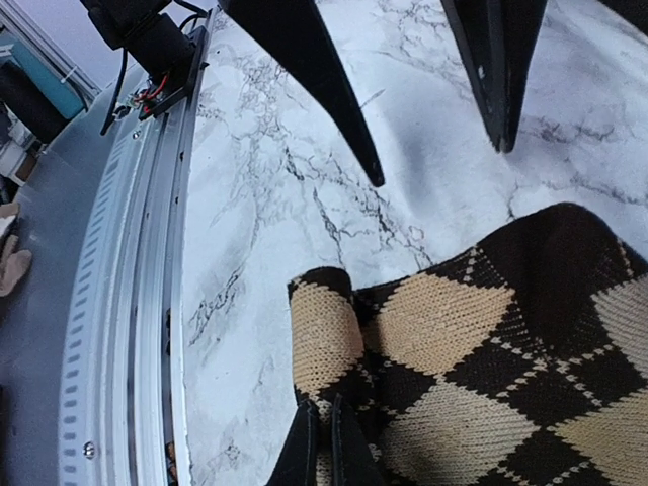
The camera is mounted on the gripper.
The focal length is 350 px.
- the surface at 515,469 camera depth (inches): 2.7
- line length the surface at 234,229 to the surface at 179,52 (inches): 11.1
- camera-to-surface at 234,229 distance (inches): 6.8
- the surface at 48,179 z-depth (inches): 16.9
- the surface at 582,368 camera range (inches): 2.8
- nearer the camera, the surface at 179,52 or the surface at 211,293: surface at 211,293
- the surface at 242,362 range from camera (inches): 5.3
